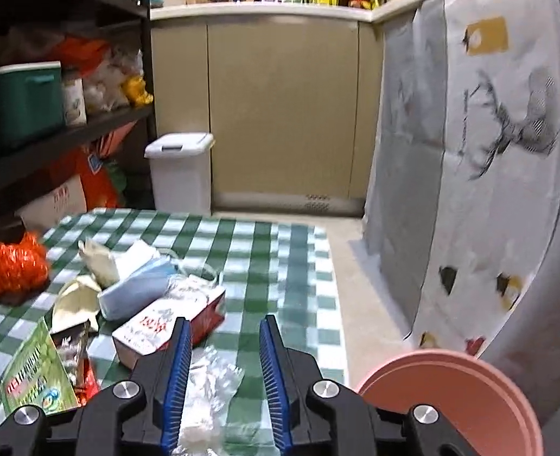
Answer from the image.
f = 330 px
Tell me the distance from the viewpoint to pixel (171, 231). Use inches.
About 21.0 inches from the camera.
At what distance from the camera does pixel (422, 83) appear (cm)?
Somewhere near 67.8 centimeters.
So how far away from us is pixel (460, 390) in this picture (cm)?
35.5 centimeters from the camera.
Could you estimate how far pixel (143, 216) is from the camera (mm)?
About 579 millimeters.
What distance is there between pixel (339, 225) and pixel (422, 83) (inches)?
Roughly 29.2 inches.
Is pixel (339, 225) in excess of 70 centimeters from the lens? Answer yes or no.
Yes
